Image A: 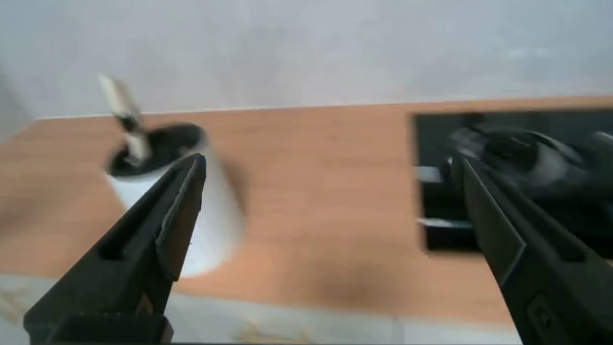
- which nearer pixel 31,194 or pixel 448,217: pixel 448,217
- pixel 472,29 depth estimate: 711 millimetres
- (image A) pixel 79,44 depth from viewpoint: 902 millimetres
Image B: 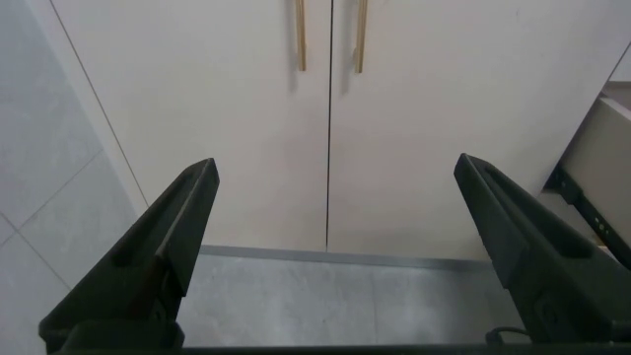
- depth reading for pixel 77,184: 553 millimetres
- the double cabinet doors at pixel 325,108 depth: 521 millimetres
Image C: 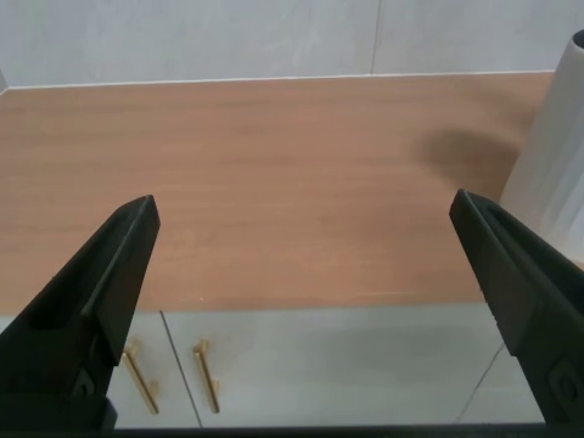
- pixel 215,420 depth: 574 millimetres
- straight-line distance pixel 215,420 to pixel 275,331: 255 millimetres
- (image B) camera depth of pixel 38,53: 465 millimetres
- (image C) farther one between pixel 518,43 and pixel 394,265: pixel 518,43
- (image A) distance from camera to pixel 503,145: 587 millimetres
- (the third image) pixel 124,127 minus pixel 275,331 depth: 218 millimetres
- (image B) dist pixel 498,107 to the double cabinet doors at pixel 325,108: 269 millimetres
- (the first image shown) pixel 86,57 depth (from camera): 926 millimetres
